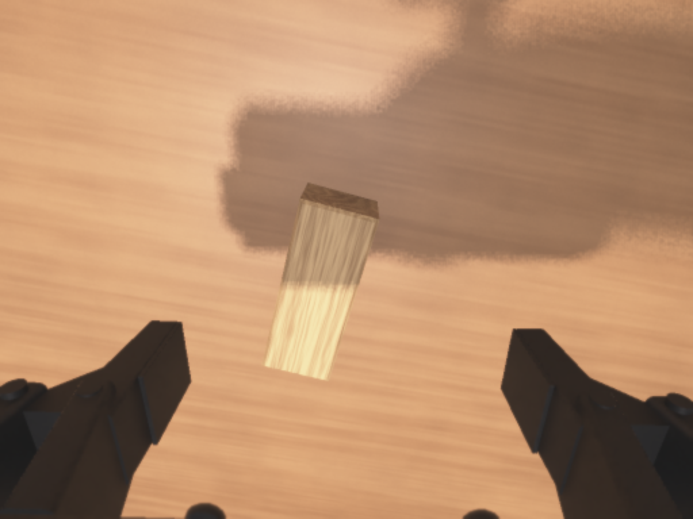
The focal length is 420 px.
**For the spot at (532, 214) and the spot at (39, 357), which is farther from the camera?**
spot at (39, 357)

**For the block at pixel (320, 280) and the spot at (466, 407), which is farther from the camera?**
spot at (466, 407)

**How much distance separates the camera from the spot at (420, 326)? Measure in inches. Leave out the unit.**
8.6

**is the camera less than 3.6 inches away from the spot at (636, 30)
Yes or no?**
no

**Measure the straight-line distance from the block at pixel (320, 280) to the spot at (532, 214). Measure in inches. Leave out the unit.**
4.0

